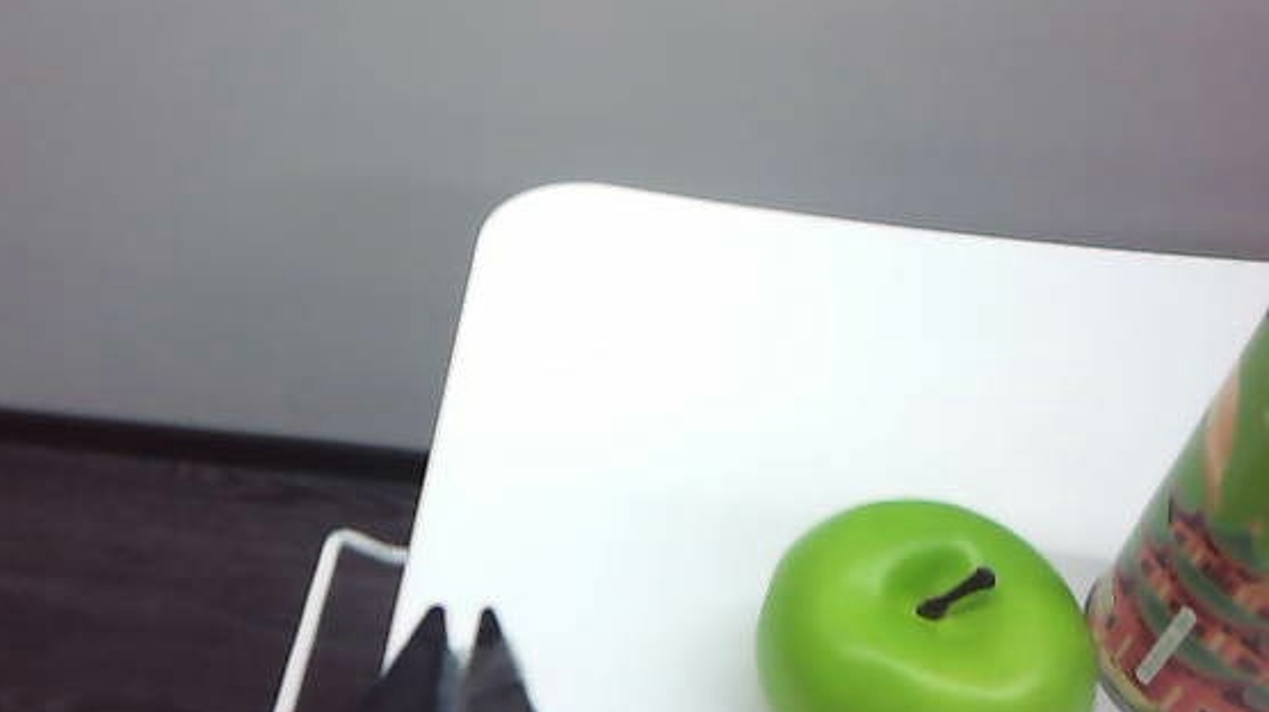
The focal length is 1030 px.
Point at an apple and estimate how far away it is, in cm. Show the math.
Pixel: (927, 651)
Opposite edges: (758, 638), (1089, 638)
Apparent size = 1089 - 758 = 331 px
Actual size ≈ 7.8 cm
Distance from the camera = focal length × actual size / apparent size = 1030 × 7.8 / 331 = 24.3 cm
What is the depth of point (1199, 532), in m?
0.262
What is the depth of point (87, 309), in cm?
104.2
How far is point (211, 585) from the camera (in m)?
1.100
